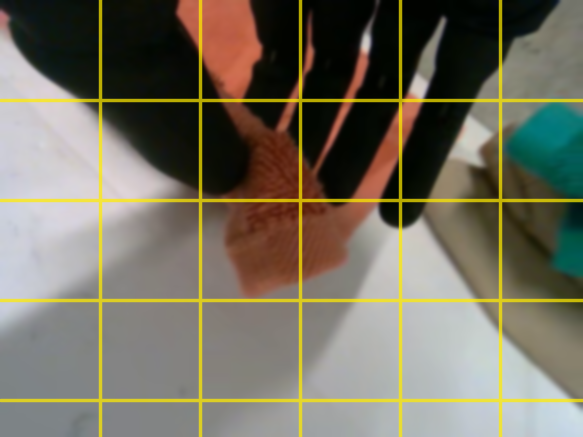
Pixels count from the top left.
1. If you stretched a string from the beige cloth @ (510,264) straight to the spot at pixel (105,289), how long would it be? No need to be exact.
208 mm
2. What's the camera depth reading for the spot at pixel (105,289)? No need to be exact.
112 mm
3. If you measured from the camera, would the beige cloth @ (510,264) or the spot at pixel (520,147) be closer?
the spot at pixel (520,147)
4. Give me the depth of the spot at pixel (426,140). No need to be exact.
117 mm
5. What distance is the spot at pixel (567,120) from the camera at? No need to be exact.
164 mm
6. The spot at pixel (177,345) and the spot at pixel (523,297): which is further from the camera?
the spot at pixel (523,297)
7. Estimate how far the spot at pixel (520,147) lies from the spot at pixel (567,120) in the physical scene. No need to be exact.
25 mm
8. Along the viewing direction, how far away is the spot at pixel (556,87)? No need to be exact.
482 mm
